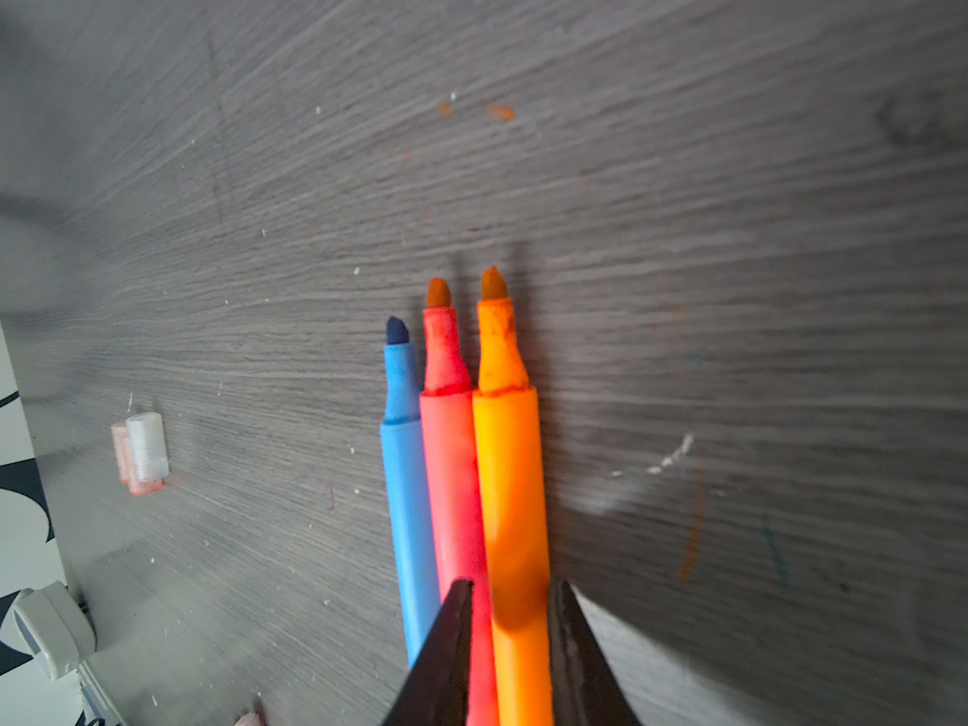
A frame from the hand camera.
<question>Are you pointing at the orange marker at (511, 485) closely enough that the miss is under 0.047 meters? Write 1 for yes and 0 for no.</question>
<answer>1</answer>
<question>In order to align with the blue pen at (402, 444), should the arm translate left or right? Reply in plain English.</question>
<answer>With respect to the fingers, the blue pen at (402, 444) is located on the left.</answer>
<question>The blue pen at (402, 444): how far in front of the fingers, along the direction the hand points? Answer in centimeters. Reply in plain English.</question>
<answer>Only counting the approach direction, the blue pen at (402, 444) is forward of the fingertip plane by 2.6 centimeters.</answer>
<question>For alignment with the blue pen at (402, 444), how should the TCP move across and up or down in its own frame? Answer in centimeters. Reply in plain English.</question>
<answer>In gripper coordinates, pointing the fingers straight at the blue pen at (402, 444) calls for a shift of 2.8 centimeters to the left and 2.2 centimeters up.</answer>
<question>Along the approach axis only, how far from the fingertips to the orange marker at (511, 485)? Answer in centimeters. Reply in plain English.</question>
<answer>Along the tool axis, the orange marker at (511, 485) sits beyond the tool tip by 0.8 centimeters.</answer>
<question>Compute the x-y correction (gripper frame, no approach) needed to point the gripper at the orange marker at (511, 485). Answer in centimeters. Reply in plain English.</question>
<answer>The in-plane displacement from the gripper axis to the orange marker at (511, 485) amounts to 0.1 centimeters to the right and 2.5 centimeters up.</answer>
